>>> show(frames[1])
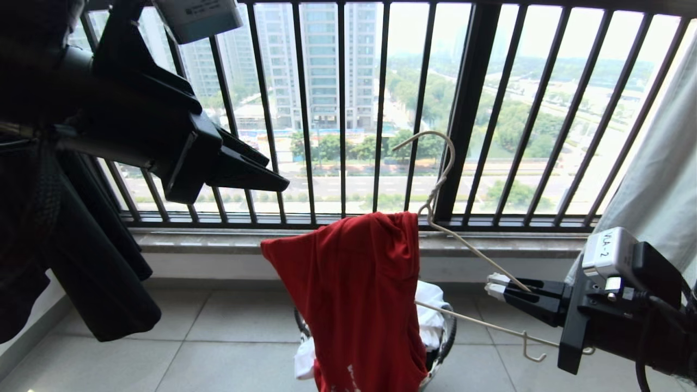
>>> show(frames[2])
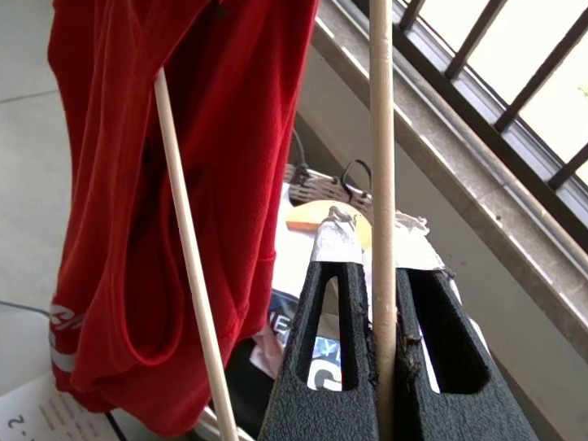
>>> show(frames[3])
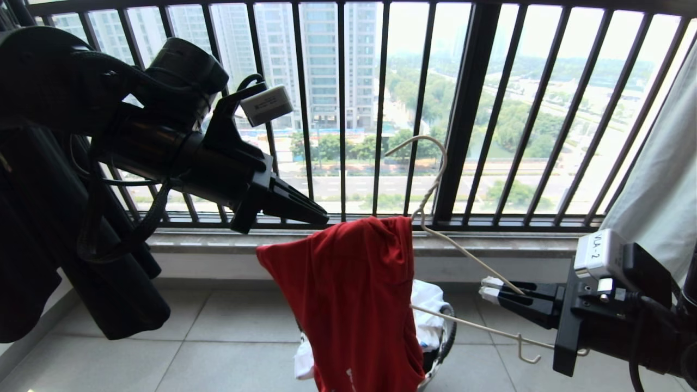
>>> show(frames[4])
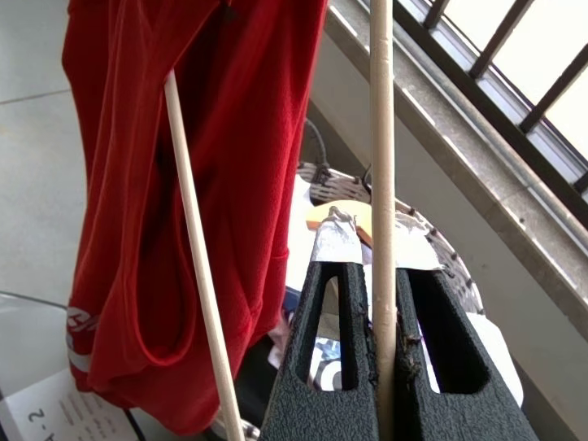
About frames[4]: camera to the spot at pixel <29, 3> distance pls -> Roughly 48.7 in.
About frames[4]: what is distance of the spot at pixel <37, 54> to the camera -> That's 45.1 in.
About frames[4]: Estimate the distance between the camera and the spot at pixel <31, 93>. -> It's roughly 42.5 in from the lens.
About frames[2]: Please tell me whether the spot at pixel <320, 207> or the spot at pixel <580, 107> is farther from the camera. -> The spot at pixel <580, 107> is further away.
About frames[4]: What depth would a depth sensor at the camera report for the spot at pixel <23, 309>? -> I'd say 22.5 in.
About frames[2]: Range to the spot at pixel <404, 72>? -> Maybe 37.5 in.
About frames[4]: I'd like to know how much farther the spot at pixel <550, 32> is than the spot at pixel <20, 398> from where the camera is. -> Approximately 10.1 in.
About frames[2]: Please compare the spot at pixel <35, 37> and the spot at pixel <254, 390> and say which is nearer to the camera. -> The spot at pixel <254, 390> is in front.
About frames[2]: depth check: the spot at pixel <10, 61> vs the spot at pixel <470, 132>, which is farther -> The spot at pixel <10, 61>, by depth.
